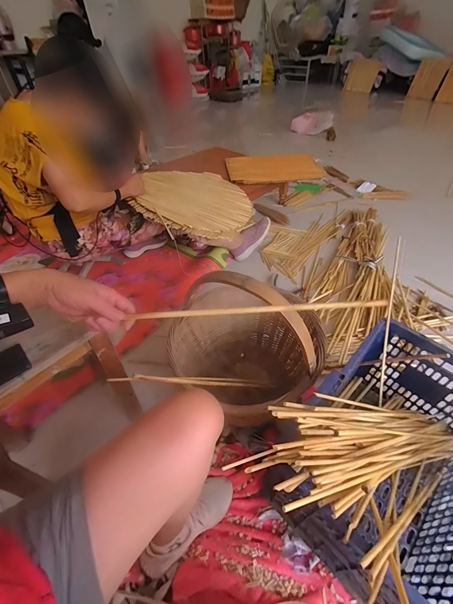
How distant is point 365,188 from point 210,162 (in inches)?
44.28

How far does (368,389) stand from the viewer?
0.885 metres

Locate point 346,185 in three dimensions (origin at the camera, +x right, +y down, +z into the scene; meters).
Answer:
(0.899, -0.870, 2.096)

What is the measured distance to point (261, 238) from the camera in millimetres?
1390

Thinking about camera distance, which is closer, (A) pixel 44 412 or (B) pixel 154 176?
(A) pixel 44 412

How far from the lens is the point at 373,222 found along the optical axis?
161.6 cm

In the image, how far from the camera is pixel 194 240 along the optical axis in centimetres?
132.9

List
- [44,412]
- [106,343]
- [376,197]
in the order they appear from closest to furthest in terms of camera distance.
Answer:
[106,343] → [44,412] → [376,197]

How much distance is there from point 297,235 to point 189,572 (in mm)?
1510

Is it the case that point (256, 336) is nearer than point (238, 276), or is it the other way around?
point (238, 276)

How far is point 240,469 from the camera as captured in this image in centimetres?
74.9

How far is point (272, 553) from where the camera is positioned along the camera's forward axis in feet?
2.056

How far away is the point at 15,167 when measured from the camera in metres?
0.901

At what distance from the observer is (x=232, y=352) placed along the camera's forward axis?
1.003 m

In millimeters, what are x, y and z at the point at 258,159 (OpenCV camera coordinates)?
(200, -896, 1763)

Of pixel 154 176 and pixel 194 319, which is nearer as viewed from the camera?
pixel 194 319

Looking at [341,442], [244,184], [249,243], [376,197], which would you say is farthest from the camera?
[376,197]

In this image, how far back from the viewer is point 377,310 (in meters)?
1.081

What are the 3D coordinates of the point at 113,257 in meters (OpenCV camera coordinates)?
(-0.588, -0.233, 1.457)

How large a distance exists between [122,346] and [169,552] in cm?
68.3

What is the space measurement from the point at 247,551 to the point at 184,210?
1162 millimetres

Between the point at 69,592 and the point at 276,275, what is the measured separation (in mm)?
1206

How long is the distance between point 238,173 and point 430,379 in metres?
1.424
